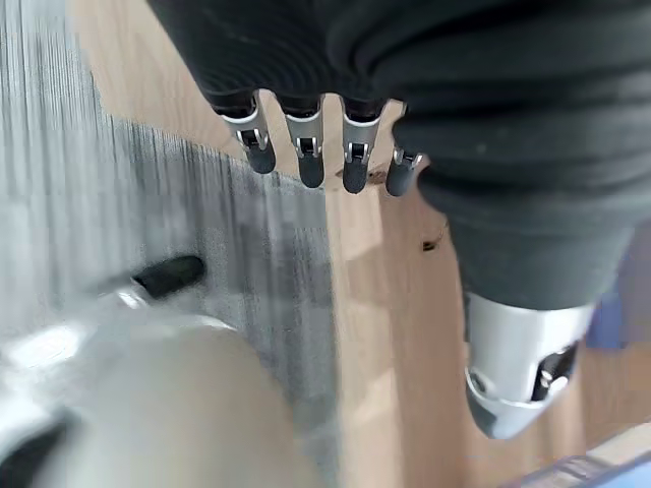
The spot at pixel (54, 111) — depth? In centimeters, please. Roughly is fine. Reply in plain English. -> From where the picture was taken, the spot at pixel (54, 111) is about 51 cm away.
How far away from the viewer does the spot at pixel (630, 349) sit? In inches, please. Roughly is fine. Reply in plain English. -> Looking through the camera, the spot at pixel (630, 349) is about 16 in away.
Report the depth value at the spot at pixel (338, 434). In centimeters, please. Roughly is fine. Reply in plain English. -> The spot at pixel (338, 434) appears at a camera distance of 71 cm.
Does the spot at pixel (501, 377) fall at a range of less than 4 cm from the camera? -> No
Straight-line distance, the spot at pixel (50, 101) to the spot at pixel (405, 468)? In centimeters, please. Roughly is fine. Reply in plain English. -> Measured in 3D, the distance from the spot at pixel (50, 101) to the spot at pixel (405, 468) is 96 cm.
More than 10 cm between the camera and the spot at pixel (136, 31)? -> Yes
